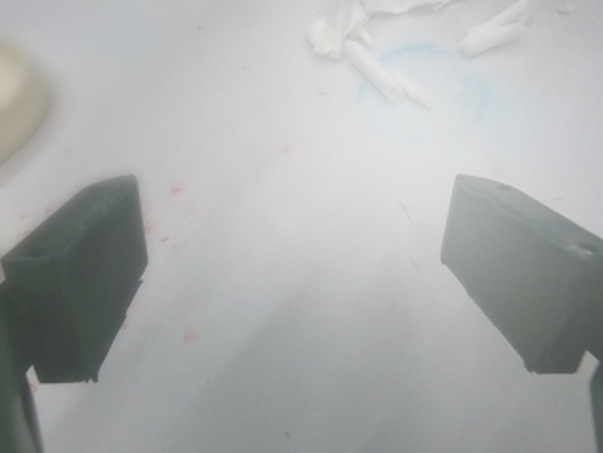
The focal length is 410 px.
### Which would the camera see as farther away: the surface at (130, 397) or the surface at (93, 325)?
surface at (130, 397)

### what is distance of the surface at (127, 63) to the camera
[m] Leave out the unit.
0.200

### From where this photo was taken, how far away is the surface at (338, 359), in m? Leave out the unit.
0.115

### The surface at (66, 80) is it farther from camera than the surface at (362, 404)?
Yes.

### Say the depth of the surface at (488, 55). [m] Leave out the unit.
0.155

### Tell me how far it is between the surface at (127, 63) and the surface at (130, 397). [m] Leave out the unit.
0.160

